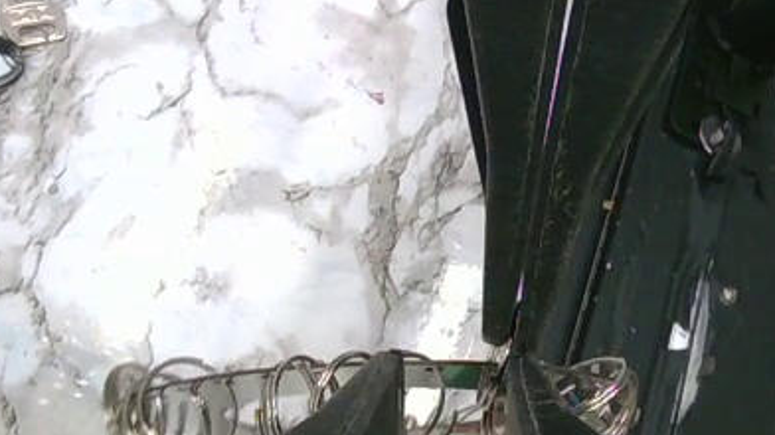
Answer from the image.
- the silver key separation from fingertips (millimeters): 302
